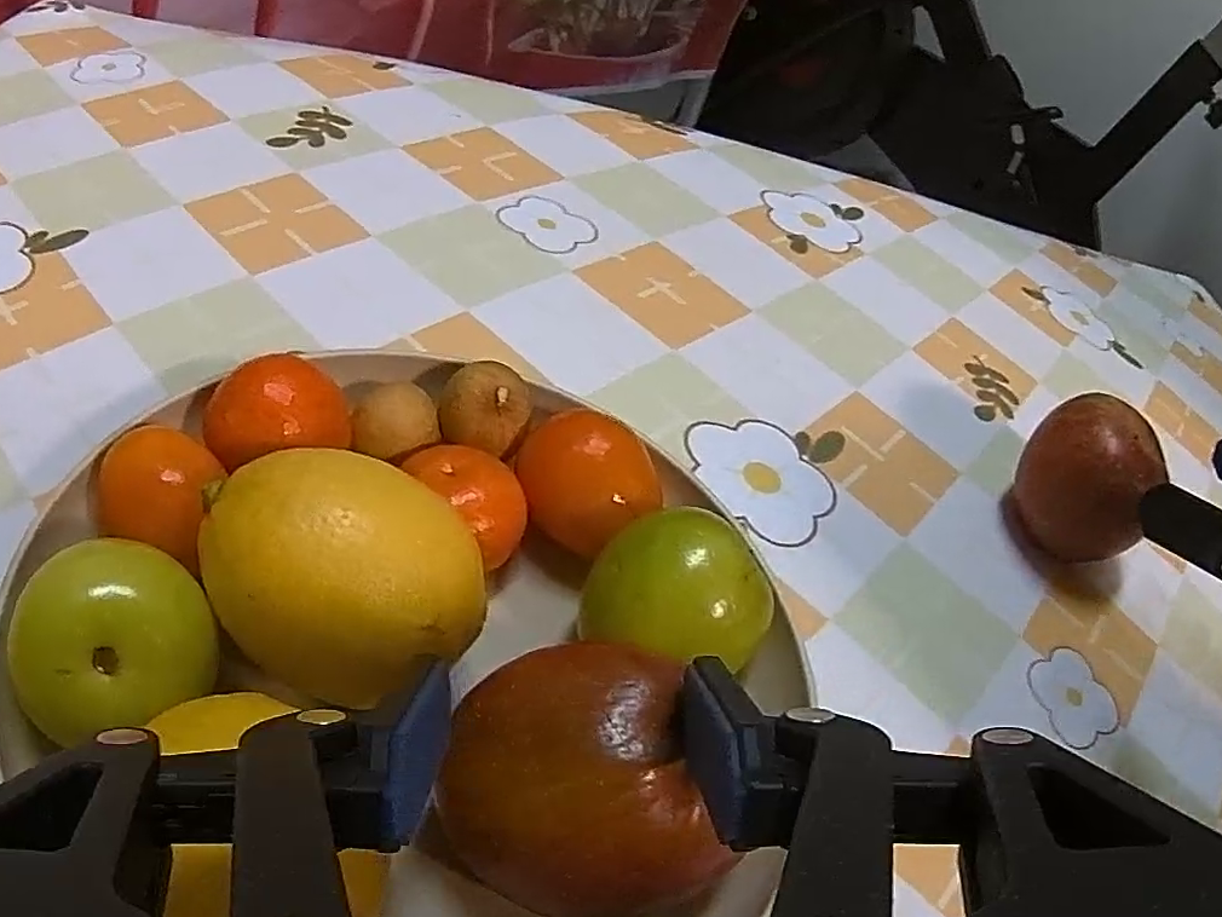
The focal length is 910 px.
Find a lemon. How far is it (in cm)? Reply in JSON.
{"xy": [338, 571], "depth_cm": 17.1}
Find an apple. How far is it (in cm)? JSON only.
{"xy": [109, 636], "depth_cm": 15.8}
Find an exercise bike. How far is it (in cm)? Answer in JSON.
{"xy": [829, 63], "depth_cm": 126.2}
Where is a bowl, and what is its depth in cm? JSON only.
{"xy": [532, 593], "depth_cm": 23.9}
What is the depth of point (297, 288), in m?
0.307
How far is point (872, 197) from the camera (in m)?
0.490
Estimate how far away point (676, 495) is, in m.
0.252
